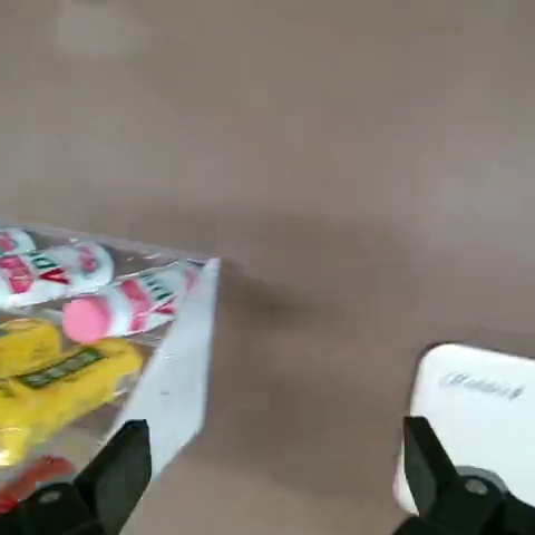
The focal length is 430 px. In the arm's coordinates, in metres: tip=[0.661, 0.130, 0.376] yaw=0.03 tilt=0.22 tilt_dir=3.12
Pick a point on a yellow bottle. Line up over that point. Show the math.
Yellow bottle: pixel (2, 417)
Going straight down, the gripper lands at: (367, 283)
Gap right in the image ≈ -0.245 m
Gap up in the image ≈ -0.070 m
Image right, in the arm's axes = (cos(yaw), sin(yaw)) = (cos(0.03), sin(0.03)) = (1.000, 0.030)
Image up, in the arm's axes = (-sin(yaw), cos(yaw)) = (-0.030, 1.000)
Move = gap right · image right + gap up · image up = -0.245 · (1.000, 0.030) + (-0.070) · (-0.030, 1.000) = (-0.243, -0.077) m
New position = tip + move = (0.661, 0.130) + (-0.243, -0.077) = (0.418, 0.053) m
Distance to move = √((-0.243)² + (-0.077)²) = 0.255 m
Lined up to begin with (within 0.02 m)? 0.255 ≥ 0.02, so no
